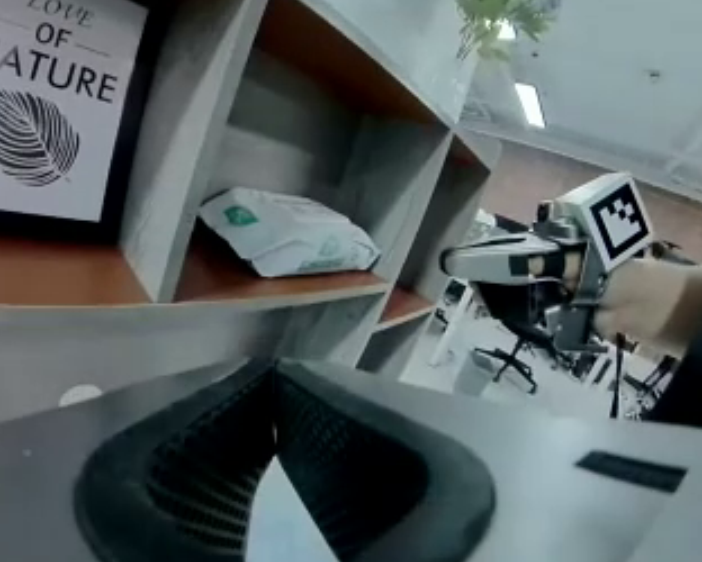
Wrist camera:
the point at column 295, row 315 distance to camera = 540mm
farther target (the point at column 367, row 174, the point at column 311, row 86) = the point at column 367, row 174
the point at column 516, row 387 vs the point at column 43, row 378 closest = the point at column 43, row 378
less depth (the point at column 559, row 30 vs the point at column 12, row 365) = the point at column 12, row 365
